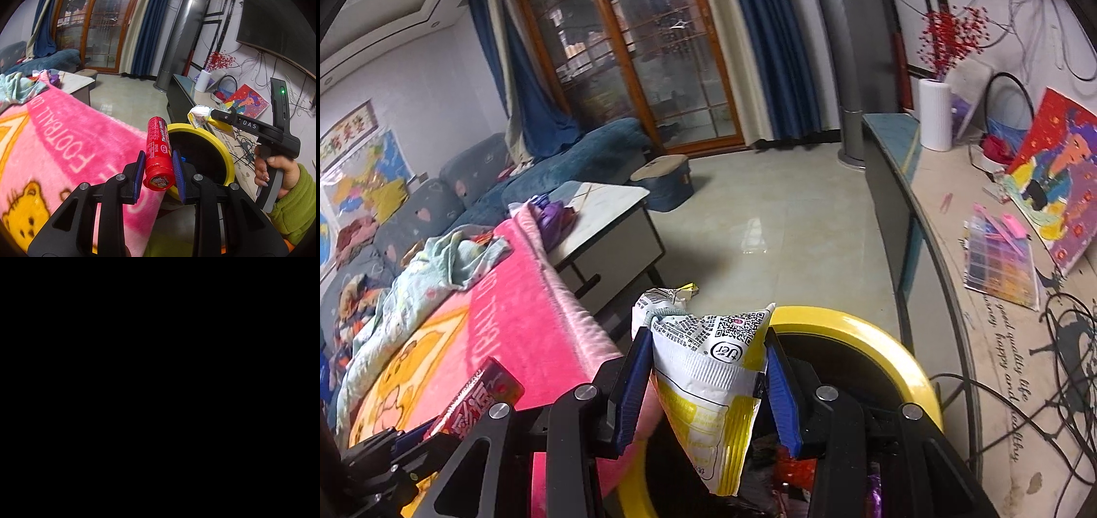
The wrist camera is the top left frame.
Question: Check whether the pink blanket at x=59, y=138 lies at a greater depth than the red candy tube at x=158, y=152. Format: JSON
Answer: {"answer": true}

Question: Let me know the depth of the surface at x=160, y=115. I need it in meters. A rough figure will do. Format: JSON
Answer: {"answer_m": 1.37}

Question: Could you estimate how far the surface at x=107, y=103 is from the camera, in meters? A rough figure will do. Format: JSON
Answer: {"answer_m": 1.29}

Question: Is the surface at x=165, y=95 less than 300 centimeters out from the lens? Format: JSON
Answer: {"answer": true}

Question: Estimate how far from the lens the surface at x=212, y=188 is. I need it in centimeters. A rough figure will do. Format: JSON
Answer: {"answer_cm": 6}

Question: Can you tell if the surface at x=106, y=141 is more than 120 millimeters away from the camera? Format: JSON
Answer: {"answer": true}

